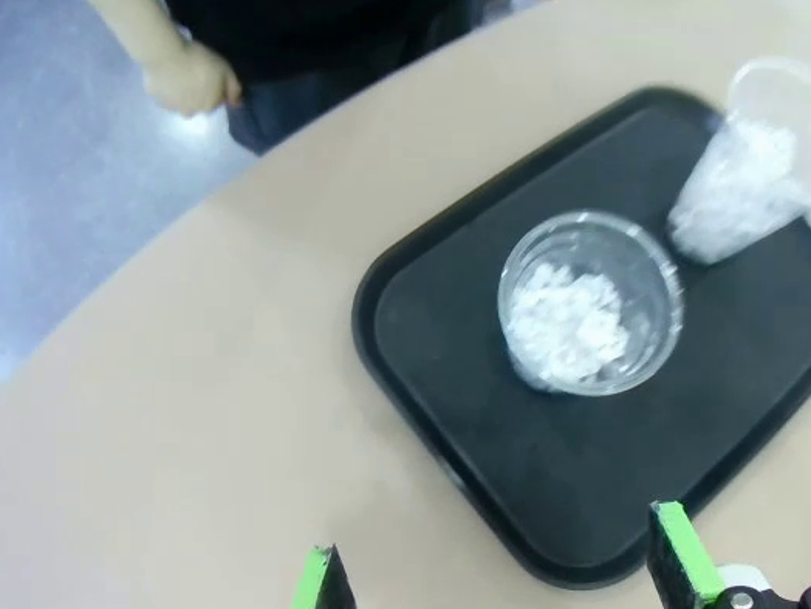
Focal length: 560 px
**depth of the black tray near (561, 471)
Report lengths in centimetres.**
36.5 cm

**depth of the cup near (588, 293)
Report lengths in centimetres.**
31.1 cm

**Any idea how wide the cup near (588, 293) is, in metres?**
0.095 m

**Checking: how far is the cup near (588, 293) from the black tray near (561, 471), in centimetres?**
12.2 cm

